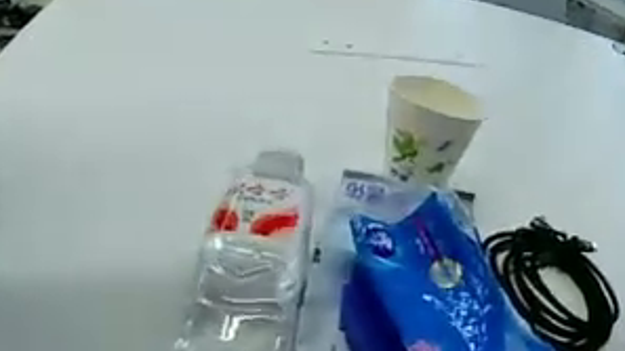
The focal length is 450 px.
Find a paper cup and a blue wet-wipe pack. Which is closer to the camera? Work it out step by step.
Paper cup: at (434, 116), depth: about 28.8 cm
Blue wet-wipe pack: at (430, 324), depth: about 21.0 cm
Compare the depths: 21.0 < 28.8
Closer: blue wet-wipe pack
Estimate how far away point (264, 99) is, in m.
0.431
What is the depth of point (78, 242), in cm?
25.2
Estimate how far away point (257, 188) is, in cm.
23.4
